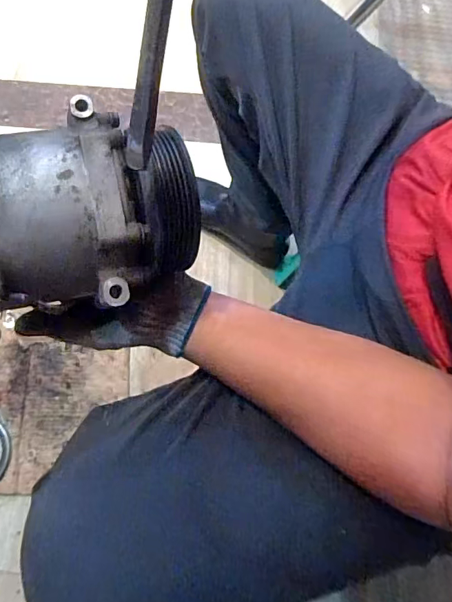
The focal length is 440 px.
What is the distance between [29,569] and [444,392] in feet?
0.957

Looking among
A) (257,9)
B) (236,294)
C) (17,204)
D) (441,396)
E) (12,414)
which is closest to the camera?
(17,204)

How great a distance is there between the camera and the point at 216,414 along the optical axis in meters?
0.363

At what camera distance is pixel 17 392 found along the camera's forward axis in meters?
0.744

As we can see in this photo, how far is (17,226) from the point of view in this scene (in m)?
0.232

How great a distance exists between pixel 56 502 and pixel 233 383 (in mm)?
147

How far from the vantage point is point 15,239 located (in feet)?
0.768

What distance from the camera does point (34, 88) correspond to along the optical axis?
3.160ft

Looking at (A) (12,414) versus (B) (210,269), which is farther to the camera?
(B) (210,269)

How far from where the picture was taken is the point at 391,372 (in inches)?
13.75

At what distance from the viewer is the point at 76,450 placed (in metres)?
0.331

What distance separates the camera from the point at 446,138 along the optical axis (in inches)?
16.68

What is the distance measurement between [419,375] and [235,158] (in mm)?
437

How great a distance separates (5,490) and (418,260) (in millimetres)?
675

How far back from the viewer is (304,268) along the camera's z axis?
493mm

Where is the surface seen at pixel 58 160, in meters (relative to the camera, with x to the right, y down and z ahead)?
(-0.104, -0.087, 0.243)

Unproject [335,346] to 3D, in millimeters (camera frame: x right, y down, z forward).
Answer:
(72, 26, 359)

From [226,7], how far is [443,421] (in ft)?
1.523

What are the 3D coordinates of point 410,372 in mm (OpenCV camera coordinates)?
(118, 40, 353)

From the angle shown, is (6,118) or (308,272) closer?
(308,272)

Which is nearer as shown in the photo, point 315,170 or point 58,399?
point 315,170

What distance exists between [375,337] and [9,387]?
60.5 cm

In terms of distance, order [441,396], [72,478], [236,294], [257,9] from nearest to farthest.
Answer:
[72,478] → [441,396] → [257,9] → [236,294]
